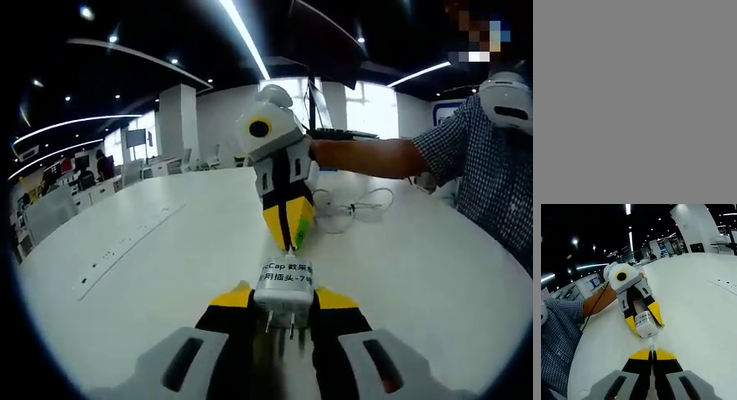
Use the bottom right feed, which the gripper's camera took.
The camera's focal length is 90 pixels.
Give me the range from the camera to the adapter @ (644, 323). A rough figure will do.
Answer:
~6 in
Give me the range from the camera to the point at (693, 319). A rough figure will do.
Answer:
~6 in
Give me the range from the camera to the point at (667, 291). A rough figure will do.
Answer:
~11 in
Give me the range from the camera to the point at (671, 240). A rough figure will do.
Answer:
~198 in
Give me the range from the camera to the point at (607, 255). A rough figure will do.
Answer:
~209 in
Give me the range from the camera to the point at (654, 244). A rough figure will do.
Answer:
~218 in
